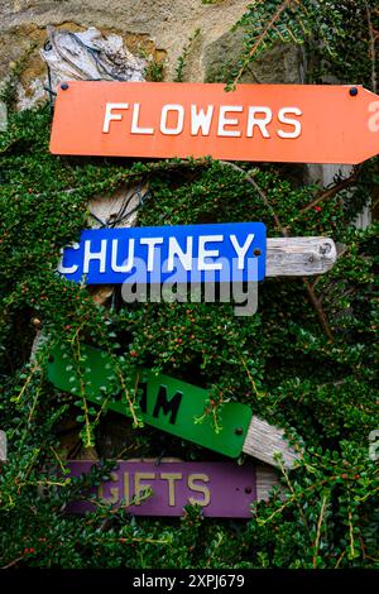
### How long is the wooden arrow sign near (174, 408), measured along its longest visible side? No need to be exact.
39 cm

### how wide the weathered wood plank near (300, 255) is? No need to be exact.
6 cm

### What's the biggest dimension of the blue sign near (167, 255)? No need to be exact.
31 cm

### How far back from the lens is the wooden arrow sign near (174, 408)? No need to be exact.
172 cm

### how far is it the blue sign near (167, 255) to the purple sign near (173, 488)
No need to be exact.
35 cm

### Depth reading at the weathered wood plank near (300, 255)? No need to be exact.
167 cm

